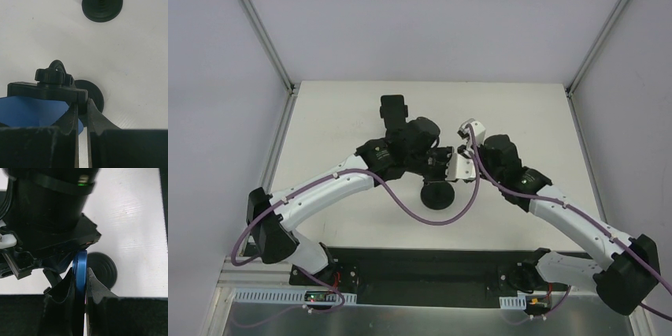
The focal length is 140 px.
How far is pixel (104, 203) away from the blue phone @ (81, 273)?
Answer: I get 304 mm.
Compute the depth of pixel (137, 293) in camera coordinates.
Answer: Looks like 343 mm.
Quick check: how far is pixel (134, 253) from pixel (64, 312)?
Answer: My estimate is 325 mm.
